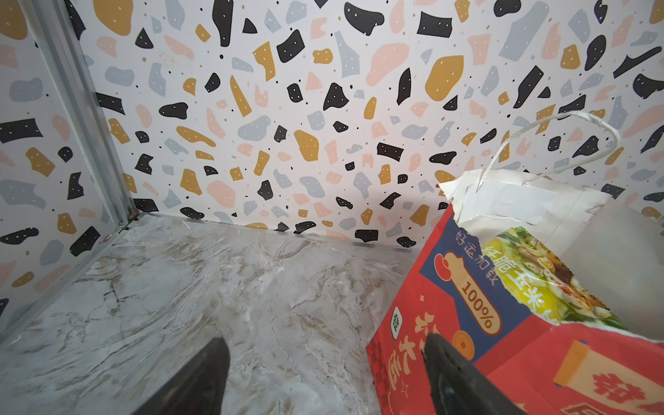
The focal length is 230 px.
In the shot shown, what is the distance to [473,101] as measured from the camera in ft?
1.316

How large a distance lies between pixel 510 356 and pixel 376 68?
37.2cm

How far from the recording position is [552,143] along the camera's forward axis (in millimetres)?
449

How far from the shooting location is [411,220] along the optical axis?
1.722 ft

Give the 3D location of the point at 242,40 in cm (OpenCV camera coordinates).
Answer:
(-12.2, -23.5, 33.3)

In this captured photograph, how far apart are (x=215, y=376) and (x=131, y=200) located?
527mm

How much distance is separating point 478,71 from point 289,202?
0.391 meters

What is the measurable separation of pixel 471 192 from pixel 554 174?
0.412 metres

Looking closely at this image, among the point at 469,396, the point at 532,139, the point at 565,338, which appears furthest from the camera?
the point at 532,139

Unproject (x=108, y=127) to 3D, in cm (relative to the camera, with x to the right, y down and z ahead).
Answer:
(-36.9, -13.9, 39.1)

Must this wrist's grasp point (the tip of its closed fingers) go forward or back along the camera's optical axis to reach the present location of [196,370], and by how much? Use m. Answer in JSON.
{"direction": "back", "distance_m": 0.021}

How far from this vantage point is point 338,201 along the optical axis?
1.591 feet

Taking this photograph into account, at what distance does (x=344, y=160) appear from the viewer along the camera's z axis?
44.0 cm

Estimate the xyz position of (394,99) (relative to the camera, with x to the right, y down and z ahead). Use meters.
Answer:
(0.112, -0.183, 0.390)

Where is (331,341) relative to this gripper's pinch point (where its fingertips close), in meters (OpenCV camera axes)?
(0.005, 0.121, 0.245)

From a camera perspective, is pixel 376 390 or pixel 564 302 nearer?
pixel 564 302

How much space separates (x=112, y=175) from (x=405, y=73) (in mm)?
537

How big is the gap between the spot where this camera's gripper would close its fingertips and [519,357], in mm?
126

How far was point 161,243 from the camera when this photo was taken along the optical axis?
423 millimetres

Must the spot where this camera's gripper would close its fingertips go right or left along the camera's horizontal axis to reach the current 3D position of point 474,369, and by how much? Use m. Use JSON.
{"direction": "right", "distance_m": 0.046}

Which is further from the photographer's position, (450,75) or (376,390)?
(450,75)

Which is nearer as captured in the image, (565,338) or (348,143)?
(565,338)

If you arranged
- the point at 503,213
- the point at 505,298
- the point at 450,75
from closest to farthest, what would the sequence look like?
1. the point at 505,298
2. the point at 503,213
3. the point at 450,75

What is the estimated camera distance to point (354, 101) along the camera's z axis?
0.386 metres

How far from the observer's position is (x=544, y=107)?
16.26 inches

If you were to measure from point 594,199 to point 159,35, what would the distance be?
21.64 inches

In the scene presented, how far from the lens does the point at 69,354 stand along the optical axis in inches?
10.81
